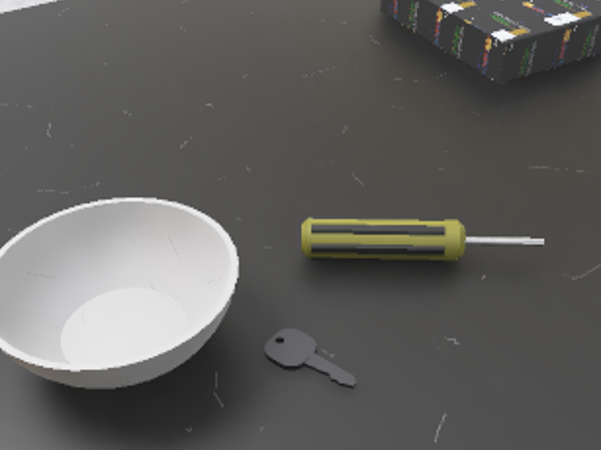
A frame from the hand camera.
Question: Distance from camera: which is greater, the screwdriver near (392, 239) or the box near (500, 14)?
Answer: box

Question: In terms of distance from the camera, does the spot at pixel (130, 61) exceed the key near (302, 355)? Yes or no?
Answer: yes

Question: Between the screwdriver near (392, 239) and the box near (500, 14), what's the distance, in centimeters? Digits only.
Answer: 25.3

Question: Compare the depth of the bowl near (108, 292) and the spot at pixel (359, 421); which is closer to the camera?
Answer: spot at pixel (359, 421)

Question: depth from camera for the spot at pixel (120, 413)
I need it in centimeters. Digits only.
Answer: 28.7

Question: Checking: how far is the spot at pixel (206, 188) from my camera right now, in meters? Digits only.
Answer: 0.415

